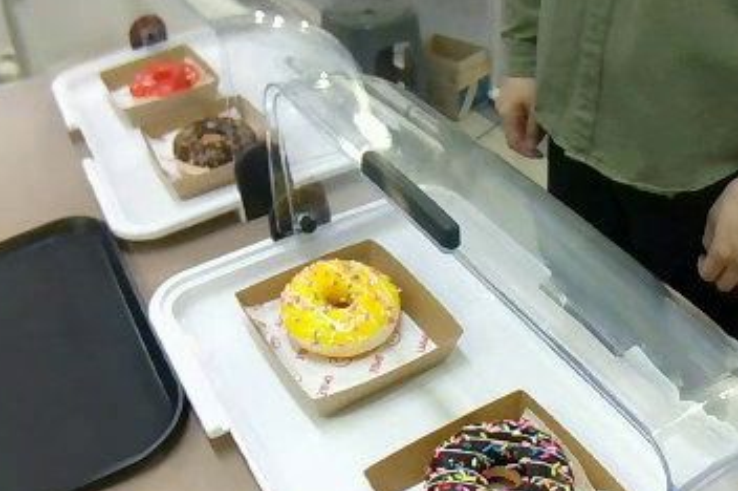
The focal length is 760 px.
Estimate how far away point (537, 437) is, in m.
0.480
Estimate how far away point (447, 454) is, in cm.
47.1
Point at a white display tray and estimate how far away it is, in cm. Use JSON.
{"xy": [139, 206], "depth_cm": 73.6}
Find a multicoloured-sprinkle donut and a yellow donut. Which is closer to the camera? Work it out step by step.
Multicoloured-sprinkle donut: pixel (500, 489), depth ≈ 45.1 cm
Yellow donut: pixel (340, 305), depth ≈ 59.6 cm
Compare the depths: 45.1 < 59.6
Answer: multicoloured-sprinkle donut
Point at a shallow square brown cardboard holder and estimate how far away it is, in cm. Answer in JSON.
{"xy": [424, 307], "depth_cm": 59.5}
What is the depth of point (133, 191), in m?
0.757
